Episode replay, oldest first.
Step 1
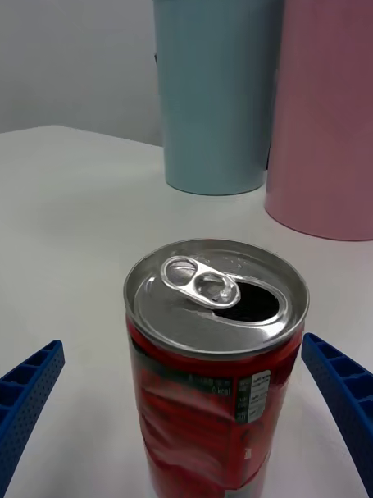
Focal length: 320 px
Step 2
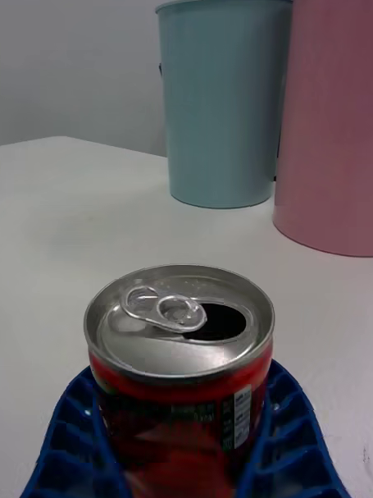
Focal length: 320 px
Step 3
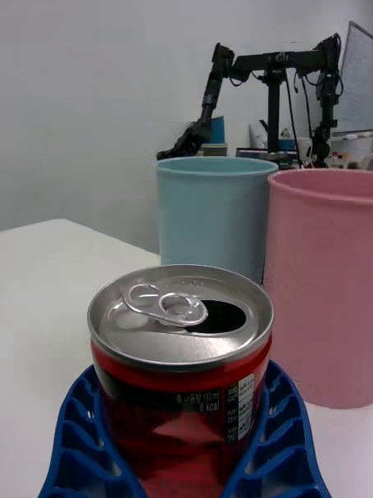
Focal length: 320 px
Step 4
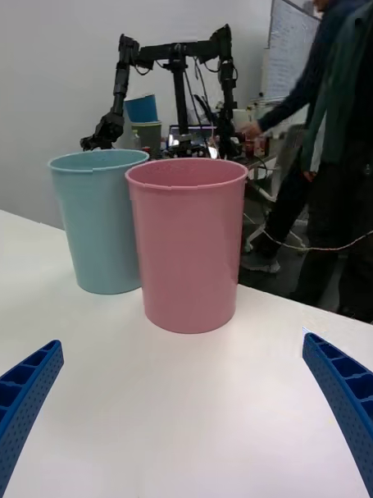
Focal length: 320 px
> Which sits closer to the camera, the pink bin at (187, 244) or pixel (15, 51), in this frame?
The pink bin at (187, 244)
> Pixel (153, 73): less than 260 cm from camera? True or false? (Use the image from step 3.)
True
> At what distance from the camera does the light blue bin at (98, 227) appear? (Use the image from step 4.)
51 cm
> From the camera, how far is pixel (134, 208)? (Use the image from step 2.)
43 cm
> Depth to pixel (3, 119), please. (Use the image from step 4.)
147 cm
